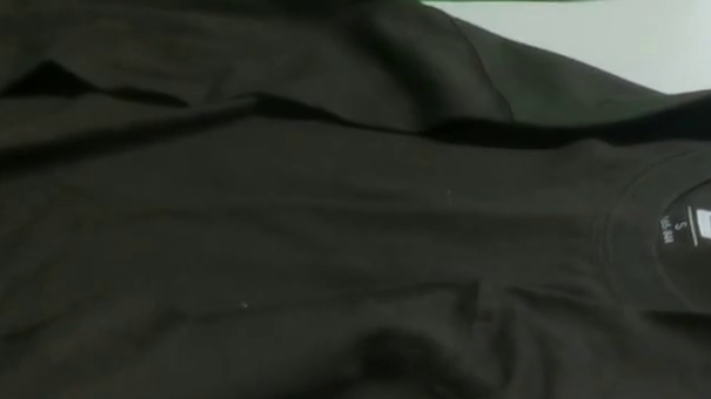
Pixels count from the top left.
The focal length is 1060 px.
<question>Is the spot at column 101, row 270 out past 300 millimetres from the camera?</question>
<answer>Yes.</answer>
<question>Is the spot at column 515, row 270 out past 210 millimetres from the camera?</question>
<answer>Yes.</answer>
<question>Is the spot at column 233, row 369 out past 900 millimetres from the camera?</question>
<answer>No.</answer>
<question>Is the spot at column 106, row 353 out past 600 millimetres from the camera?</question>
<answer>No.</answer>
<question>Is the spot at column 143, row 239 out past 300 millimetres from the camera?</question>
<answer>Yes.</answer>
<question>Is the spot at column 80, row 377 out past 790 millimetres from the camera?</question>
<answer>No.</answer>
